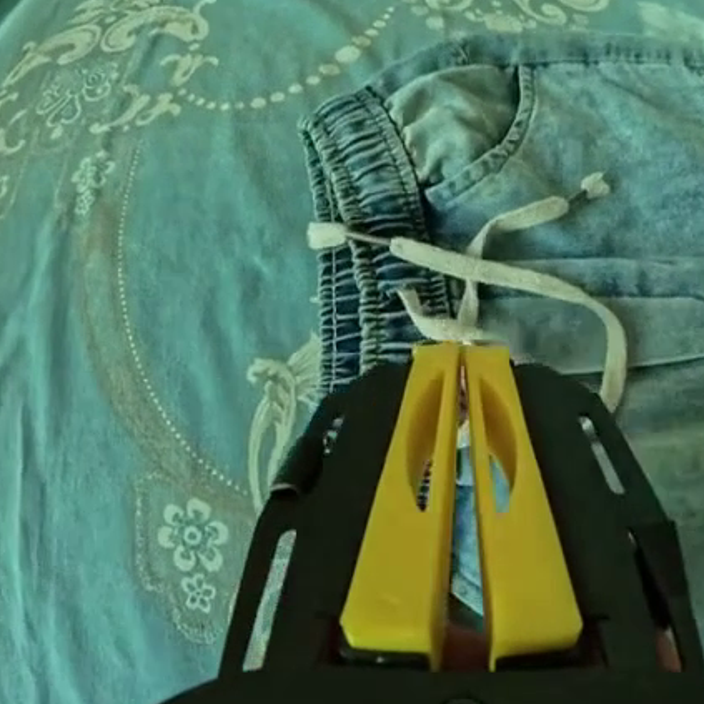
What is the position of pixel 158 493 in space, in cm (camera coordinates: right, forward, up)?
(-11.6, 26.1, -8.0)

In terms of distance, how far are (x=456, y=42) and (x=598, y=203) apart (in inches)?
6.38

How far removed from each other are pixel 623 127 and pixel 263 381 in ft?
1.03

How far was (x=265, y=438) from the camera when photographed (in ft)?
0.87

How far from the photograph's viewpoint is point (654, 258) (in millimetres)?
256

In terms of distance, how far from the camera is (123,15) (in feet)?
1.36

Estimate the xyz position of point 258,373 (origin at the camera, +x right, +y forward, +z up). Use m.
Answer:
(-0.055, 0.277, -0.012)

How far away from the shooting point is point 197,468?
263mm

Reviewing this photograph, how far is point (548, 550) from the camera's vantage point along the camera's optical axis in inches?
2.63

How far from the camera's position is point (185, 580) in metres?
0.24

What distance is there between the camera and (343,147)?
0.29 meters

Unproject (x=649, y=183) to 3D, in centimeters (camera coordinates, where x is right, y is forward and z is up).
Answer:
(20.4, 27.3, 12.3)

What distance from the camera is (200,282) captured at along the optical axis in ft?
0.99

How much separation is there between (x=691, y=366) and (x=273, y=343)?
250 millimetres

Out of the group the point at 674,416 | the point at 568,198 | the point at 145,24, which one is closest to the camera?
the point at 674,416

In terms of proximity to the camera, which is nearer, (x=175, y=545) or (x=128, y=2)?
(x=175, y=545)

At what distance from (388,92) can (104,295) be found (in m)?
0.24

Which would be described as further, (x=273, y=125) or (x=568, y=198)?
(x=273, y=125)

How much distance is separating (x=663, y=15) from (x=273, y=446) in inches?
21.99

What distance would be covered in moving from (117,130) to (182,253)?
0.15 meters

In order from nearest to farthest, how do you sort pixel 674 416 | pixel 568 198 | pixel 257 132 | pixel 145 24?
pixel 674 416 → pixel 568 198 → pixel 257 132 → pixel 145 24

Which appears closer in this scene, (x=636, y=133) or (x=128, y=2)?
(x=636, y=133)

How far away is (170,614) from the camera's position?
0.781 feet
